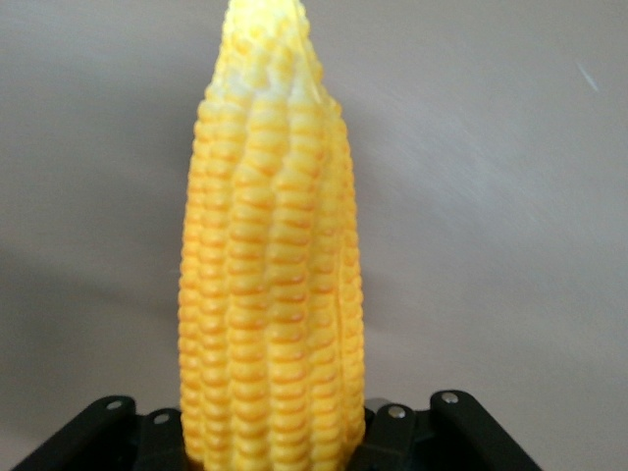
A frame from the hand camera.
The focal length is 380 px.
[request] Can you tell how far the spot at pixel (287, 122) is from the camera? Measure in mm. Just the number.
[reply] 88
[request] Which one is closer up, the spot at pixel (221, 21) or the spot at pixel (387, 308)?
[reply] spot at pixel (221, 21)
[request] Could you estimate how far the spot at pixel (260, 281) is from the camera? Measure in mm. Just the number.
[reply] 86
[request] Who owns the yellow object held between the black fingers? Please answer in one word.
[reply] Unknown
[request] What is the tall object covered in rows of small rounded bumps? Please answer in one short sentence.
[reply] It is an ear of corn, or a replica of one.
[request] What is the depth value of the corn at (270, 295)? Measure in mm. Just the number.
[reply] 87
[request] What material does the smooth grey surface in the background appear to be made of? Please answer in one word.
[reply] Metal
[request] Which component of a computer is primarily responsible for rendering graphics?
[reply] The graphics processing unit
